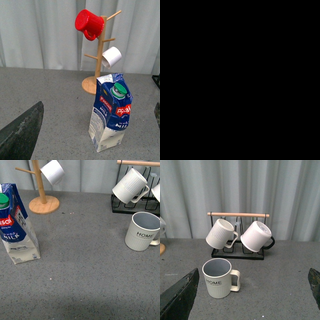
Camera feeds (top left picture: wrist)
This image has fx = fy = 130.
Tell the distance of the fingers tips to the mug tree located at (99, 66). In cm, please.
about 44cm
